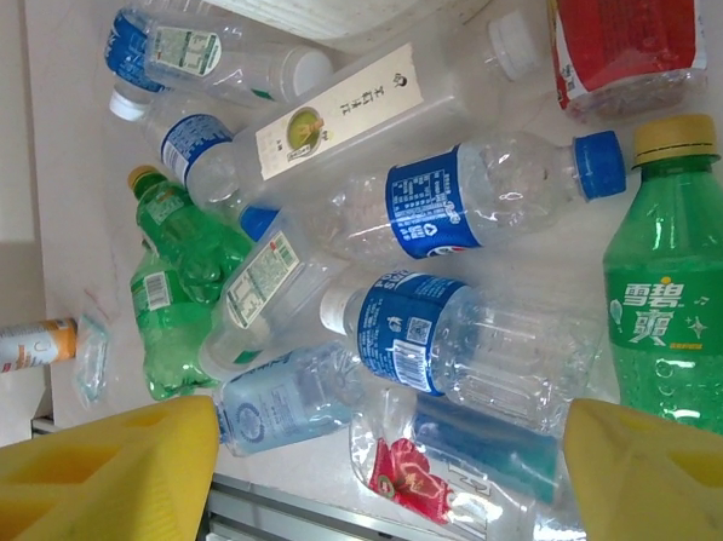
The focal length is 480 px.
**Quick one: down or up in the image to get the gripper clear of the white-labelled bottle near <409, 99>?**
down

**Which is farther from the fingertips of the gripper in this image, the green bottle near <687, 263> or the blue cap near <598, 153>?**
blue cap

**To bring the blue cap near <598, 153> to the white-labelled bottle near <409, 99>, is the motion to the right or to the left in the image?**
left

